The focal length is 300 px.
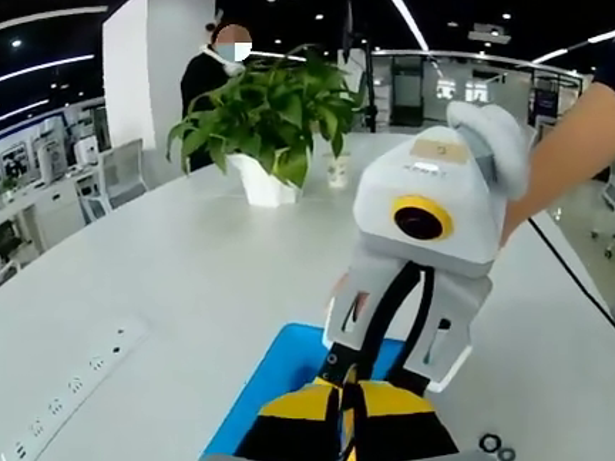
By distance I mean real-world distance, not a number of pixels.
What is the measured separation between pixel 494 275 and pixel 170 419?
1.372ft

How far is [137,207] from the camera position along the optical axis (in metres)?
0.834

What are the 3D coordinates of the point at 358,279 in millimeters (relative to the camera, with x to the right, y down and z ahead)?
(29, 29, 172)

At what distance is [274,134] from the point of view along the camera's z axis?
1.756 feet

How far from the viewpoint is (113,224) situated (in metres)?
0.722

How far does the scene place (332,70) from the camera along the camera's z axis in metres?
0.565

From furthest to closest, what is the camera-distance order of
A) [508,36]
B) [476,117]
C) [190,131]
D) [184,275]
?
[508,36] > [190,131] > [184,275] > [476,117]

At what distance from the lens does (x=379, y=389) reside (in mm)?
97

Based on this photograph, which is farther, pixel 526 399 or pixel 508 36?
pixel 508 36

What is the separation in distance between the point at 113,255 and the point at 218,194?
0.353 m

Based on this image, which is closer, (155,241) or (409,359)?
(409,359)

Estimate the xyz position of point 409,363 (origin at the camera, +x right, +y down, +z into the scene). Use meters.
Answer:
(0.050, 0.067, 0.134)

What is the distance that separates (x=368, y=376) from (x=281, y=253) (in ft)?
1.076

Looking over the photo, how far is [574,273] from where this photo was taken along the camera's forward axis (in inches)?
12.26

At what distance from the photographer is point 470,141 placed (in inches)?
4.79

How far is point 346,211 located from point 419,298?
29.9 centimetres

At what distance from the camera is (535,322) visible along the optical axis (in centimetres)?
25.5

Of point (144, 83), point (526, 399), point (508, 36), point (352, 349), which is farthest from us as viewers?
point (508, 36)

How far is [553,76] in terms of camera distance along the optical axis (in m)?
3.757

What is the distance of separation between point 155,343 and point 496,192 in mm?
356

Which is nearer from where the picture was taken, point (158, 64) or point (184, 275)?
point (184, 275)

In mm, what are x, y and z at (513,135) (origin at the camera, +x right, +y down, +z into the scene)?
(92, -46, 109)

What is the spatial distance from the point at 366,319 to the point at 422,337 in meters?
0.032
